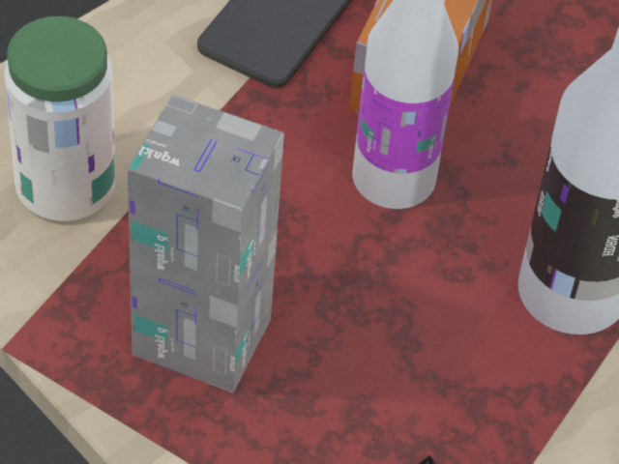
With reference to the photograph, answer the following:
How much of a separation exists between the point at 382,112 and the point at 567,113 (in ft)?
0.521

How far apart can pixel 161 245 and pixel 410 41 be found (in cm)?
21.5

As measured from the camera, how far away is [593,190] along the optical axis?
49.56 inches

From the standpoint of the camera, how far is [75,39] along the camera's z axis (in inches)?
52.18

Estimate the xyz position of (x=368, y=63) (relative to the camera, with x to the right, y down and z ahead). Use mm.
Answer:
(39, -111, 1347)

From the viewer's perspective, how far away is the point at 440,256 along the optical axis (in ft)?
4.638

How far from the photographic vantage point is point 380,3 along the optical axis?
145.0 cm

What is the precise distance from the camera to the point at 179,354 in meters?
1.326

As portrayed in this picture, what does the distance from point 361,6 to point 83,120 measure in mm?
306

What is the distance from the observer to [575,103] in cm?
123.8

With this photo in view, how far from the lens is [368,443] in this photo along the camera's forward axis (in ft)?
4.333

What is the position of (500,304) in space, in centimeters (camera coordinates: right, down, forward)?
(13.0, 5.0, 139.2)

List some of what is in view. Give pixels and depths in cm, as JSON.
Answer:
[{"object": "box", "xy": [203, 241], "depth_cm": 121.7}]

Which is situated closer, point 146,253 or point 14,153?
point 146,253

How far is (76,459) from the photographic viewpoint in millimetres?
2365

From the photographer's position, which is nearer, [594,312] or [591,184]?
[591,184]

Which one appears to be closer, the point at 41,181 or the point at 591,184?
the point at 591,184

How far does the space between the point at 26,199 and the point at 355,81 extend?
249mm
